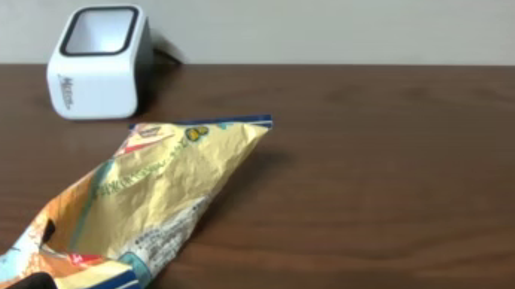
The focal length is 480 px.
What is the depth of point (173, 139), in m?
0.34
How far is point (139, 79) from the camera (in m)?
0.50
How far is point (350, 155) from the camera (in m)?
0.43
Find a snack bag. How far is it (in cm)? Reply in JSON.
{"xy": [107, 233], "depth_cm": 31.7}
